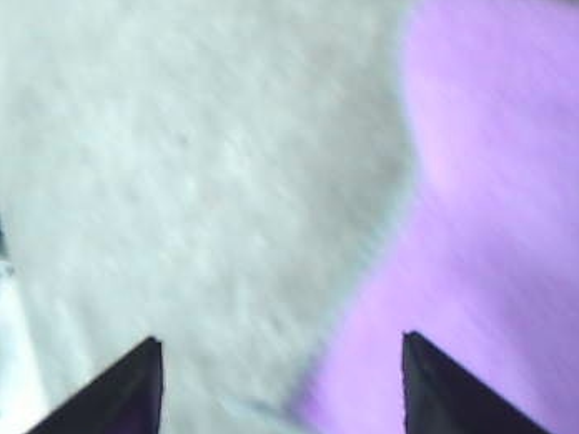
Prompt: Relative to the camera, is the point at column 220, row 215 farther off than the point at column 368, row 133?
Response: yep

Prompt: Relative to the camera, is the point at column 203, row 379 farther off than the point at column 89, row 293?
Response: nope

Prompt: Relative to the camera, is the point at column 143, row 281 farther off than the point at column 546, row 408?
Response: yep

